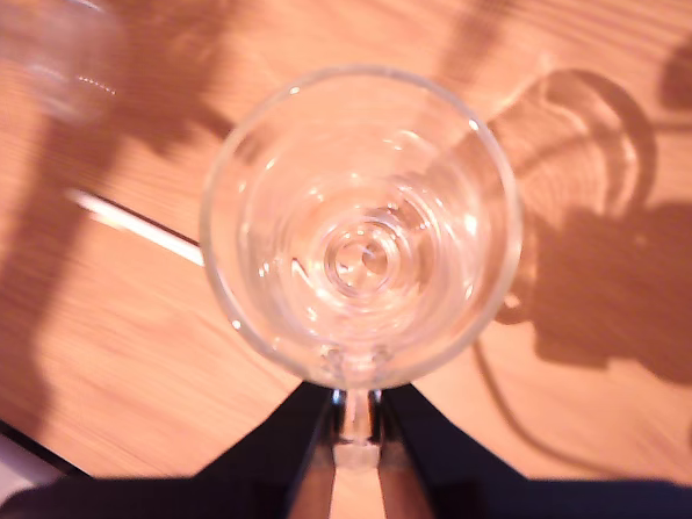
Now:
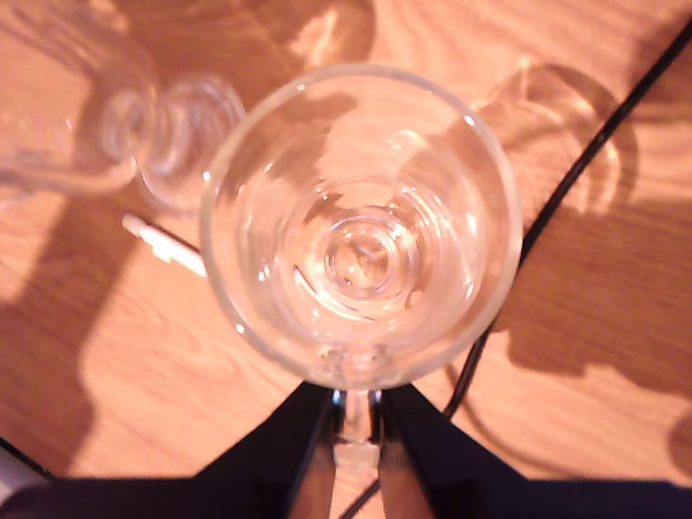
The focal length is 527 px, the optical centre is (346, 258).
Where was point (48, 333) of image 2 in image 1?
[17, 305]
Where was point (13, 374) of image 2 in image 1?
out of view
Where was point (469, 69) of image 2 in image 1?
[357, 39]
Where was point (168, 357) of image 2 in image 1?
[122, 315]
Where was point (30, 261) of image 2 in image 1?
out of view
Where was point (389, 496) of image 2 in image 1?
on the gripper
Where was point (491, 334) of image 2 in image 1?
hidden
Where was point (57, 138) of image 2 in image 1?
[19, 130]
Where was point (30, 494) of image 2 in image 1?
on the gripper
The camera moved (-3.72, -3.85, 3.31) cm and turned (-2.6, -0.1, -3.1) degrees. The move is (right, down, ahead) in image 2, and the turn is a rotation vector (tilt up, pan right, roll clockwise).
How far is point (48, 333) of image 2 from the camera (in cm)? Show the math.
Match in image 1: (17, 305)
Lens distortion: small
Corrected for the turn = (17, 305) rotated by (2.6, 0.1, 3.1) degrees = (18, 263)
Parallax in y = 263 - 333 = -70 px
Pixels from centre = 263 - 258 = 5 px
Depth = (focal length · move down - pixels from centre · move ahead) / parallax = (527 · (-3.85) - 5 · 3.31) / (-70) = (-2028.95 - 16.55) / (-70) = -2045.5 / (-70) = 29.2 cm
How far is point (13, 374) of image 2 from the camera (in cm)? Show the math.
Match in image 1: out of view, so can't triangulate
Depth ≈ 30.5 cm
